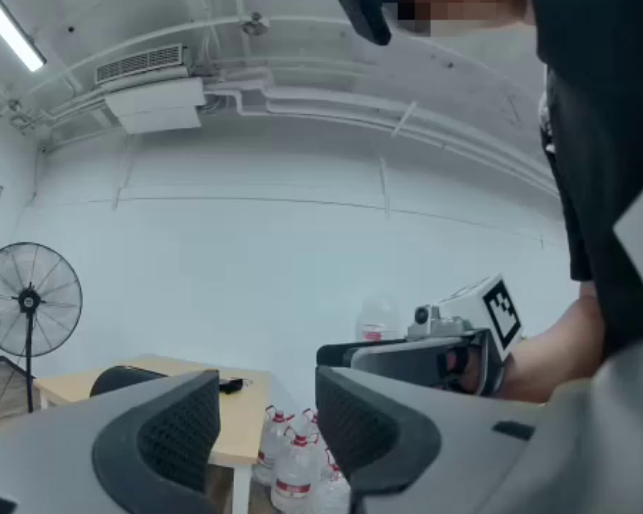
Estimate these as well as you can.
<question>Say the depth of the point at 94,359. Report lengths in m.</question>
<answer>approx. 1.144 m</answer>
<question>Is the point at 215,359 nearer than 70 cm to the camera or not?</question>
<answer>nope</answer>
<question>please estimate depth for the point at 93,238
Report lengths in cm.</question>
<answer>approx. 141.8 cm</answer>
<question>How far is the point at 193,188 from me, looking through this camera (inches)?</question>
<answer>approx. 69.5 in</answer>
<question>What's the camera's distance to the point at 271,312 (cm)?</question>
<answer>approx. 163.0 cm</answer>
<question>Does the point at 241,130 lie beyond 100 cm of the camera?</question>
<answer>yep</answer>
